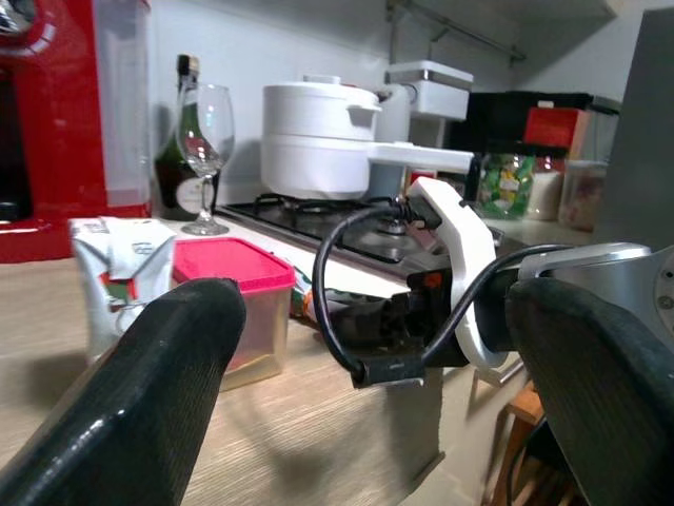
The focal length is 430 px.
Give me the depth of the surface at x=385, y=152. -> 69.3 cm
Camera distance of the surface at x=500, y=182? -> 87.5 cm
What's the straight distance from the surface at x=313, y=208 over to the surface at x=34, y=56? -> 39.4 cm
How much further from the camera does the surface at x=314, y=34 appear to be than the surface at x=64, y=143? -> 45.1 cm
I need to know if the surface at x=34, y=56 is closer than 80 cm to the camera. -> Yes
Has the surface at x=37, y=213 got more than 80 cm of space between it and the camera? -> No
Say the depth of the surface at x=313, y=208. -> 67.7 cm
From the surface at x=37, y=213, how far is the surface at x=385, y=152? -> 48.1 cm
